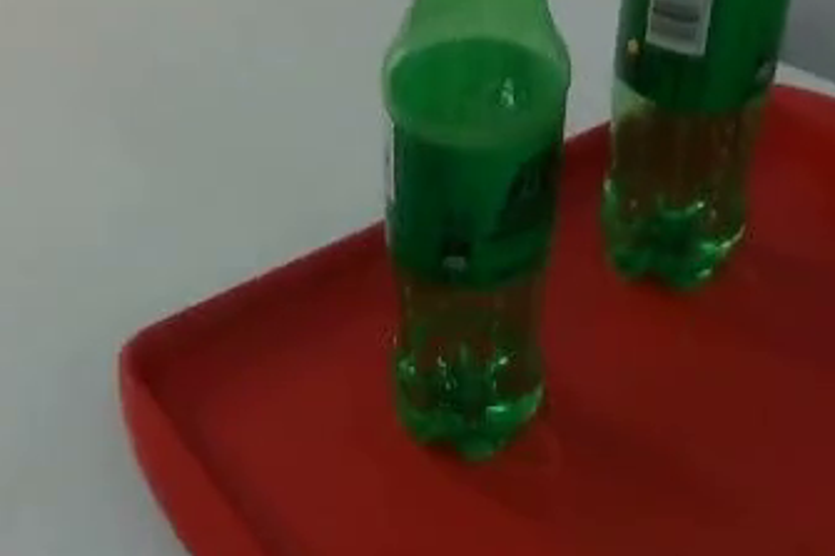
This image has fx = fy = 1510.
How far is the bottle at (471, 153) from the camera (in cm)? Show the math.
Actual span ≈ 5.6 cm
Edges: (390, 153), (559, 153)
Span in pixels = 559 - 390 = 169 px
Distance from the camera = focal length × actual span / span in pixels = 1510 × 5.6 / 169 = 50.0 cm
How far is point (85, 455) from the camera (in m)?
0.62
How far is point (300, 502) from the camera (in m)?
0.59
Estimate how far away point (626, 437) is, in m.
0.61
